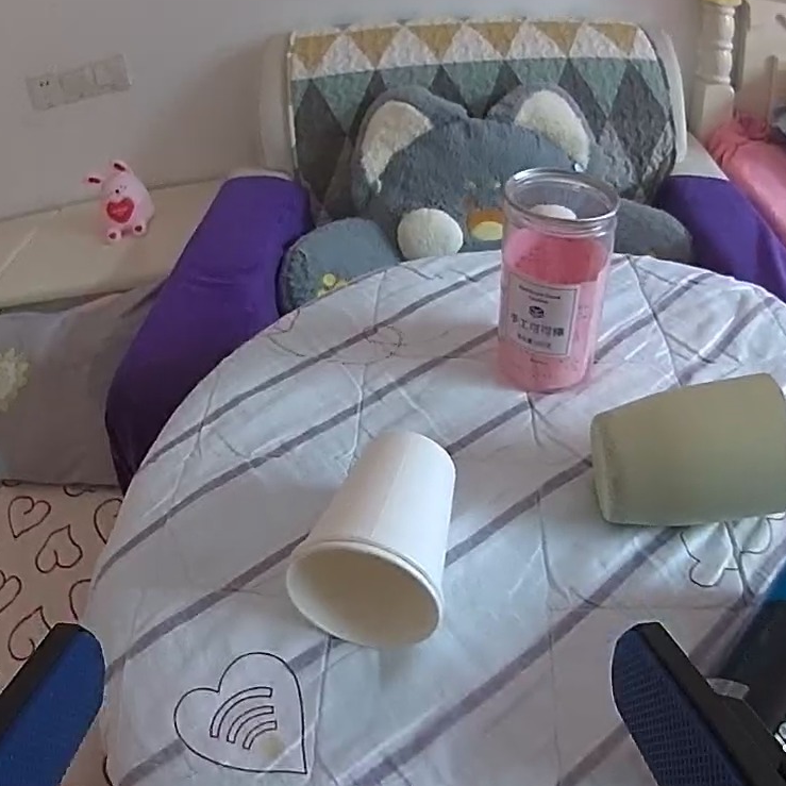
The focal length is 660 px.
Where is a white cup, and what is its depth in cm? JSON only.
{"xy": [374, 539], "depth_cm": 27.2}
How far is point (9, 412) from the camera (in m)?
1.006
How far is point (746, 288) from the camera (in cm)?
47.8
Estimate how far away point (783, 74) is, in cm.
94.2
